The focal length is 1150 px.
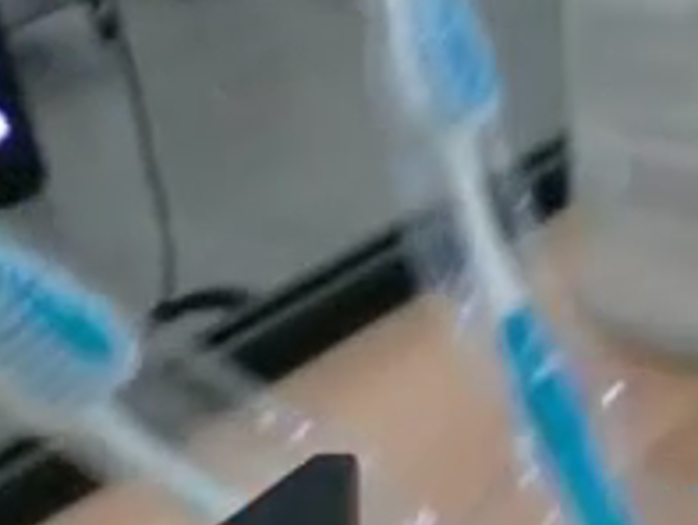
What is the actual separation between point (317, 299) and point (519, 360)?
0.18 metres

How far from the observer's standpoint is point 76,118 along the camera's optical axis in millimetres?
2746

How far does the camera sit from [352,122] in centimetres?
250.9

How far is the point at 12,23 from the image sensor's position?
9.553 ft

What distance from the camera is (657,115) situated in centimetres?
31.5

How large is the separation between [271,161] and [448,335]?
6.702ft

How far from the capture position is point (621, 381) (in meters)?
0.35

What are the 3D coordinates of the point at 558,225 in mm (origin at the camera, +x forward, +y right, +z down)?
(433, 80, -14)

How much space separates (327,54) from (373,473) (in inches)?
102.63

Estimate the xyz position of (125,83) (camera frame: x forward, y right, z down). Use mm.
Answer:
(2900, -546, -441)

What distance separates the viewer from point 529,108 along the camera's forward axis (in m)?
2.41

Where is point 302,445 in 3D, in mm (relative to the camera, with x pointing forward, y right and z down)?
(350, -13, 56)

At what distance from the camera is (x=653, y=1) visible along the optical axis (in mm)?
298

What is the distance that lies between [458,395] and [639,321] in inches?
2.42

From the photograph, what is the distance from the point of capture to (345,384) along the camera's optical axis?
1.222 ft

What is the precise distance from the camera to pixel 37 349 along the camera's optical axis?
144 millimetres
